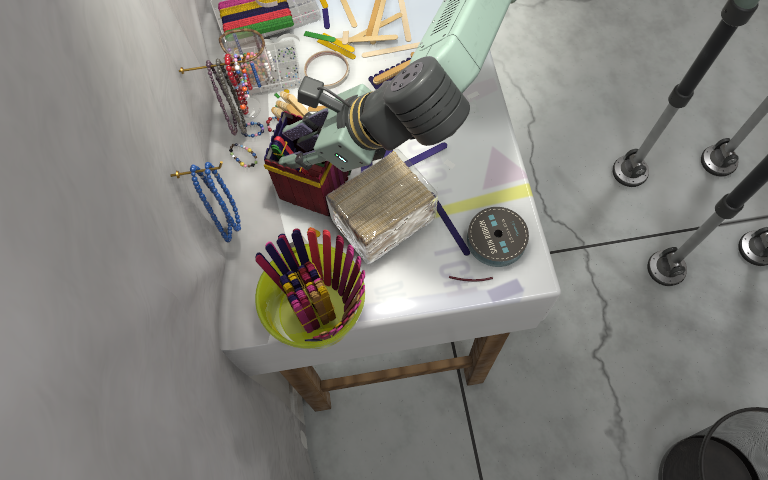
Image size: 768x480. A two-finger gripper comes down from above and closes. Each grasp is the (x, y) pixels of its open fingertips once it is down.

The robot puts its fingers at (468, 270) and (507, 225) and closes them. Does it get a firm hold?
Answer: No

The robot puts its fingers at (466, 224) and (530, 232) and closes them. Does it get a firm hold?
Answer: Yes

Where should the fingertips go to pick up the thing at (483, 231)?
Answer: [[468, 222], [512, 266]]

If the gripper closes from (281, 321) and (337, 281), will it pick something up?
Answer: Yes

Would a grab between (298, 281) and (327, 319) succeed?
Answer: Yes

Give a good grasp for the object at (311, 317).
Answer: [[286, 311], [335, 293]]

